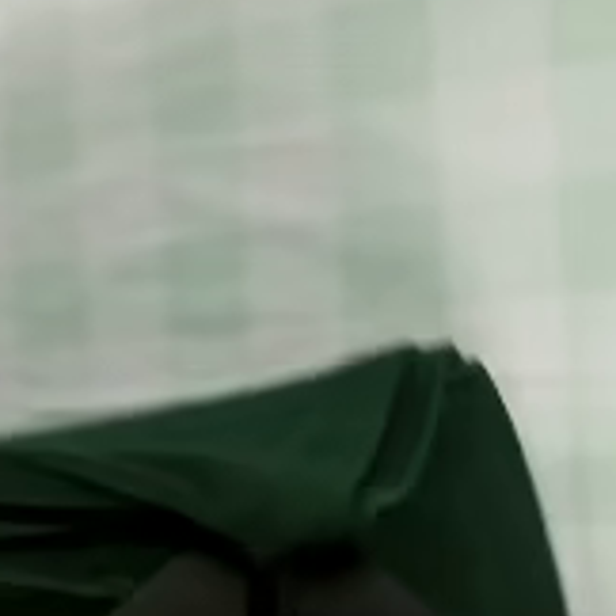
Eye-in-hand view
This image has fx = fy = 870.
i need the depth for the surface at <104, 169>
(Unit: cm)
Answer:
36 centimetres or so.
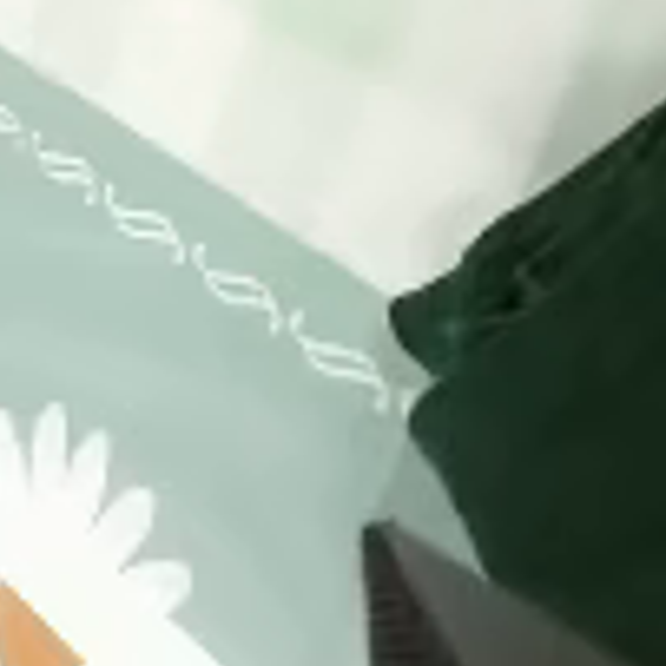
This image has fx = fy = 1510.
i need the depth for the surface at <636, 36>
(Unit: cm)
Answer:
29 centimetres or so.
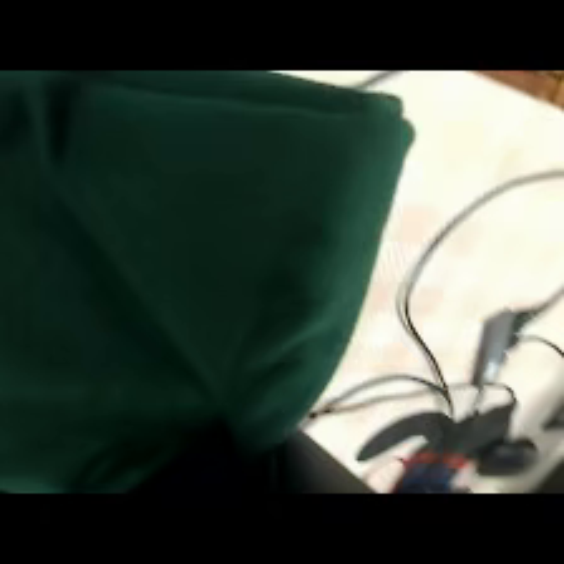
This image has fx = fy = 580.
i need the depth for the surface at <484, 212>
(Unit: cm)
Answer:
58 centimetres or so.
